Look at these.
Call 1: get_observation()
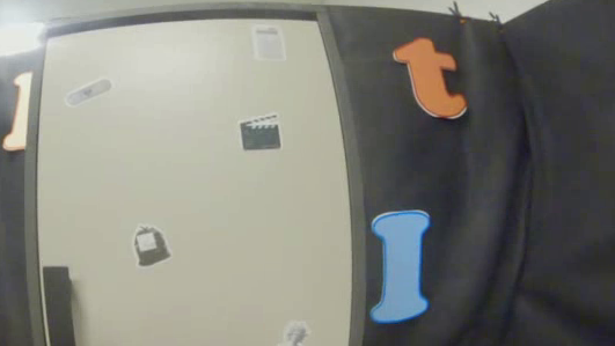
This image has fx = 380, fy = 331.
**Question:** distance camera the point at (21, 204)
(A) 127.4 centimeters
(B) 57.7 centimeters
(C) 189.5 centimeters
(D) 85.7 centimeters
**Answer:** D

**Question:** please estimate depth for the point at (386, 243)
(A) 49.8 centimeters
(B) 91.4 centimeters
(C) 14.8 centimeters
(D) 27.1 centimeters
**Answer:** B

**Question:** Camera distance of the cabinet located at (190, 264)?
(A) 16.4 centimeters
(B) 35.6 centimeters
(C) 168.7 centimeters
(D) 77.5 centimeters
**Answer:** B

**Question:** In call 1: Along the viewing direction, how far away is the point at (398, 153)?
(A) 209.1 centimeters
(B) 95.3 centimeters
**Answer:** B

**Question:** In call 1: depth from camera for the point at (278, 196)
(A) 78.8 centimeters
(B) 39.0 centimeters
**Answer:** B

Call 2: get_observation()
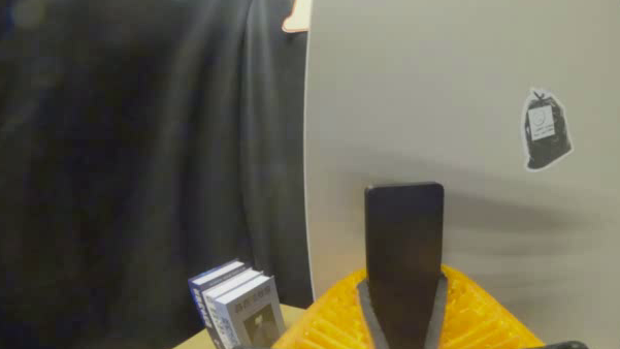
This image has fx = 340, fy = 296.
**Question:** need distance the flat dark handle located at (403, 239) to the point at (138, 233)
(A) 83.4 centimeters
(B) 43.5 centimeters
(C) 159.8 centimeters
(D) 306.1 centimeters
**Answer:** A

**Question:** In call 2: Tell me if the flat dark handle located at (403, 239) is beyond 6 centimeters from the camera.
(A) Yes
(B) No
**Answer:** A

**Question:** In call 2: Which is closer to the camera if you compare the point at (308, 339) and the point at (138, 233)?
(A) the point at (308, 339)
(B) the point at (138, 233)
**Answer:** A

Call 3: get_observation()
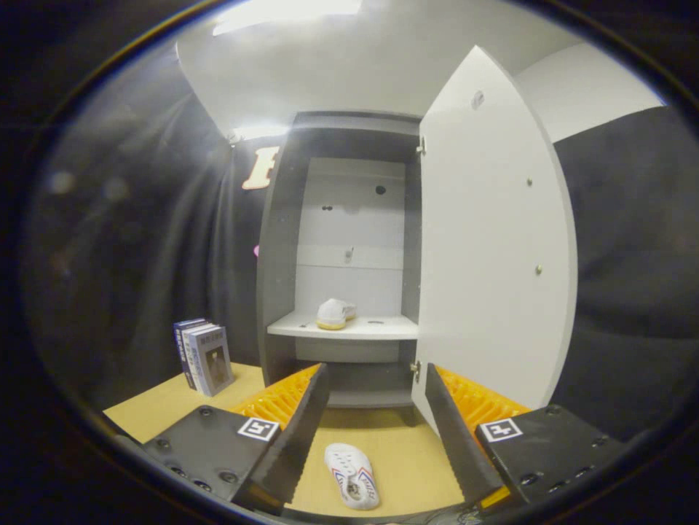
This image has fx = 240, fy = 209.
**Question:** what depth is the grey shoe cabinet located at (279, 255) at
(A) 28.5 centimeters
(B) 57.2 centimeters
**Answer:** B

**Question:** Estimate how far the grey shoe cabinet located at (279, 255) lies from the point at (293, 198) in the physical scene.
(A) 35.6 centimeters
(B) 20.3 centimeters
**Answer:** B

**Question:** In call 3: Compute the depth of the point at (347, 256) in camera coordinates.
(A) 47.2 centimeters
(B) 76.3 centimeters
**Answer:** B

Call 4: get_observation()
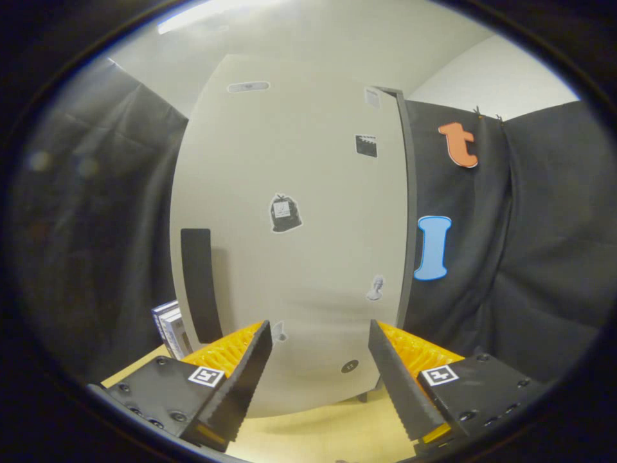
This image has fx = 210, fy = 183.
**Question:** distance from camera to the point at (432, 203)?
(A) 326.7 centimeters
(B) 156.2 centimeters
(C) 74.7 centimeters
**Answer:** C

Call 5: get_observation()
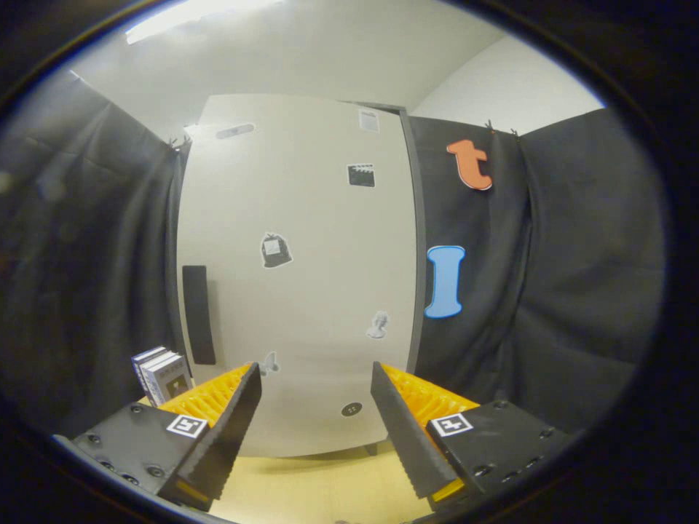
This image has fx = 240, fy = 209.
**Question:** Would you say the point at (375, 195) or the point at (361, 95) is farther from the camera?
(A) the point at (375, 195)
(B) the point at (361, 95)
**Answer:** B

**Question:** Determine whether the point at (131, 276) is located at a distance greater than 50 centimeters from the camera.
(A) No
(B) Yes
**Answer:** B

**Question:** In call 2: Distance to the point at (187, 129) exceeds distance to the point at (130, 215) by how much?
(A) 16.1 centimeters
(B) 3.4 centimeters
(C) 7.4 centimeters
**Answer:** A

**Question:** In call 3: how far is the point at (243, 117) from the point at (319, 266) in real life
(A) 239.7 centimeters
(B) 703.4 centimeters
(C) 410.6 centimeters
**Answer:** A

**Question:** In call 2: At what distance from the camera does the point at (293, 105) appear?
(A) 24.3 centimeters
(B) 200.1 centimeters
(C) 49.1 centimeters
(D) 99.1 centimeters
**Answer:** D

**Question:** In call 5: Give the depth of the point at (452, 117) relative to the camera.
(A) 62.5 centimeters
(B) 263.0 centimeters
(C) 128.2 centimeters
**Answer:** C

